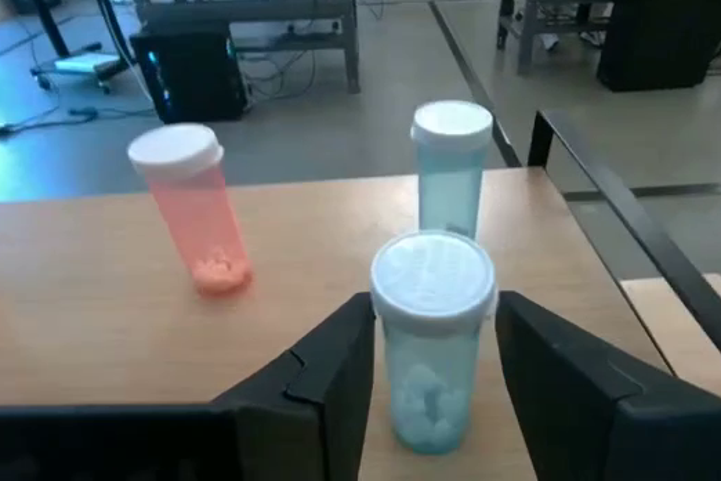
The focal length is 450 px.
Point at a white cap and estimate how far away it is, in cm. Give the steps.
Position in the image: (174, 151)
Edges: (134, 164), (217, 140)
Span in pixels = sqrt((217 - 134)^2 + (164 - 140)^2) = 86 px
Real span ≈ 2.5 cm
Depth = focal length * real span / span in pixels = 450 * 2.5 / 86 = 13.1 cm
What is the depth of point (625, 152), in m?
2.238
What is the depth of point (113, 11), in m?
3.016
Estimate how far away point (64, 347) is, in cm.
15.7
